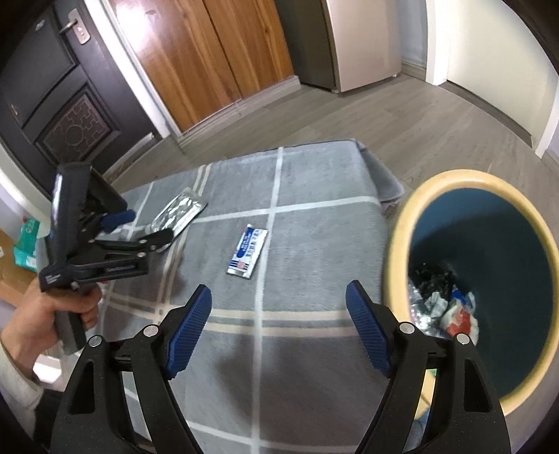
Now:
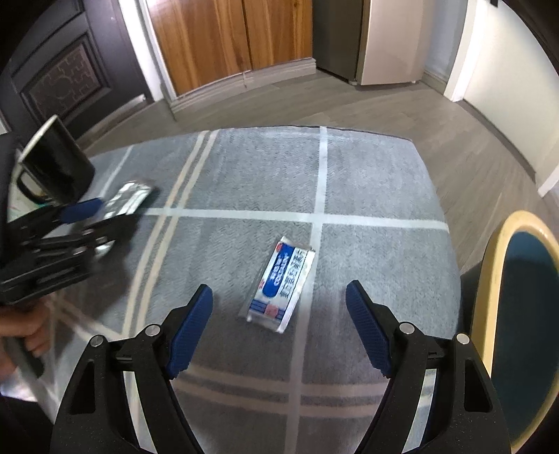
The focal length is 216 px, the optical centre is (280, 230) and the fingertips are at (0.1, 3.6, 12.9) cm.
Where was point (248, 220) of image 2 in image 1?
[231, 219]
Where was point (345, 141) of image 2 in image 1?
[295, 154]
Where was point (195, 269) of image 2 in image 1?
[201, 252]
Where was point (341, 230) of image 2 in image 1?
[286, 215]
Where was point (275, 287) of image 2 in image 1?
[243, 252]
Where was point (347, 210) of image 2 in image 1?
[291, 202]
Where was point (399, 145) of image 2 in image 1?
[338, 147]
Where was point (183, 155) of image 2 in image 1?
[190, 185]
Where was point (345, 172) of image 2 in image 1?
[292, 177]
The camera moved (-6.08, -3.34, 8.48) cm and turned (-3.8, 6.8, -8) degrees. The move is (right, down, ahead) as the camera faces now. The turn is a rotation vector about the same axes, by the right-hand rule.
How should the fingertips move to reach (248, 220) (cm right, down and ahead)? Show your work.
Same point in image 1: (231, 219)
Lens distortion: small
With the camera's turn undone = (231, 219) rotated by (3.8, -6.8, 8) degrees = (206, 195)
Disparity in x = 206 − 248 = -42 px
Pixels from centre = 206 − 280 = -74 px
Depth = (focal length × move right − pixels from centre × move ahead) ÷ disparity = (216 × (-6.08) − (-74) × 8.48) ÷ (-42) = (-1313.28 − (-627.52)) ÷ (-42) = -685.76 ÷ (-42) = 16.3 cm
Right of the camera = (x − centre x) × depth ÷ focal length = (248 − 280) × 16.3 ÷ 216 = -2.4 cm
Down from the camera = (y − centre y) × depth ÷ focal length = (220 − 230) × 16.3 ÷ 216 = -0.8 cm
Offset = (right, down, depth) − fingertips = (-2.4, -0.8, 16.3) − (0.1, 3.6, 12.9) = (-2.5, -4.4, 3.4) cm
Is that point where the fingertips would close? no
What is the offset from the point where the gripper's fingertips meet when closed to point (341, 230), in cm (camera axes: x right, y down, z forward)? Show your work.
Same point in image 1: (286, 215)
Lens distortion: small
With the camera's turn undone = (286, 215) rotated by (3.8, -6.8, 8) degrees = (263, 200)
Disparity in x = 263 − 341 = -78 px
Pixels from centre = 263 − 280 = -17 px
Depth = (focal length × move right − pixels from centre × move ahead) ÷ disparity = (216 × (-6.08) − (-17) × 8.48) ÷ (-78) = (-1313.28 − (-144.16)) ÷ (-78) = -1169.12 ÷ (-78) = 15.0 cm
Right of the camera ≈ 4.4 cm
Down from the camera ≈ 0.0 cm
Offset = (right, down, depth) − fingertips = (4.4, 0.0, 15.0) − (0.1, 3.6, 12.9) = (4.3, -3.6, 2.1) cm
Is that point where the fingertips would close? no
